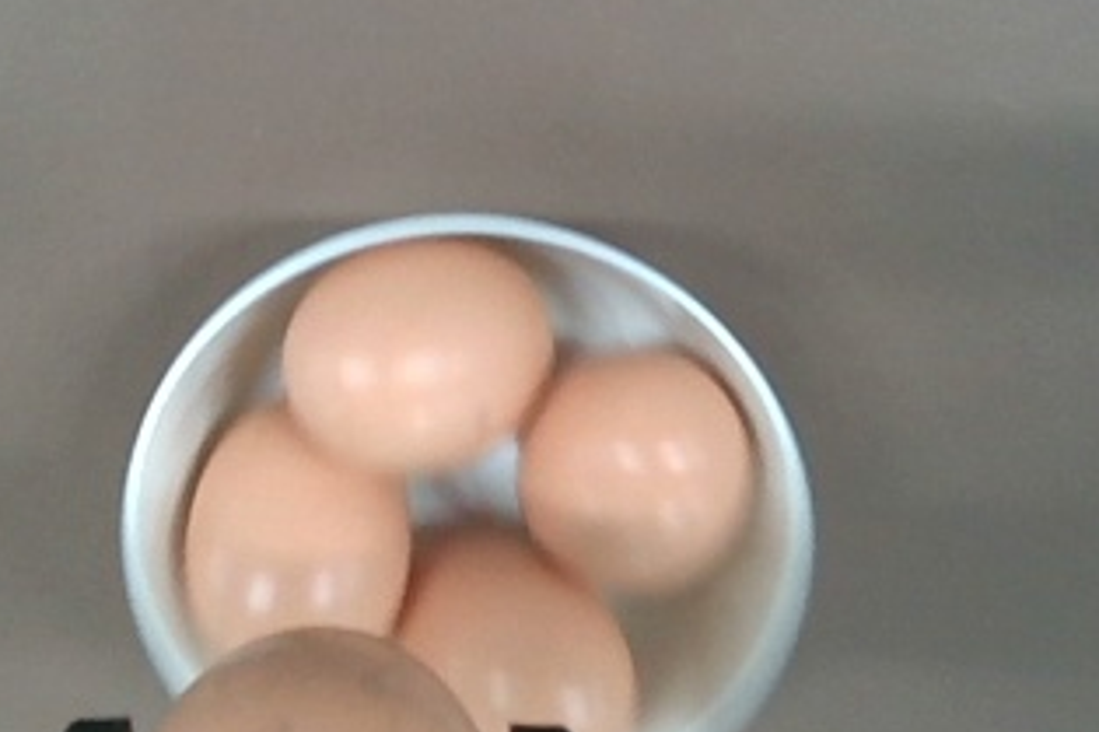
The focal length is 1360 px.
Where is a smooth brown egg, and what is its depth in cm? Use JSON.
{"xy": [302, 537], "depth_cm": 24.3}
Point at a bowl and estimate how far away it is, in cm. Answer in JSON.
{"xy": [712, 649], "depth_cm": 25.1}
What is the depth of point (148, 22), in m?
0.262
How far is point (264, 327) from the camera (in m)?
0.254
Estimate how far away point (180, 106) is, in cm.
26.7
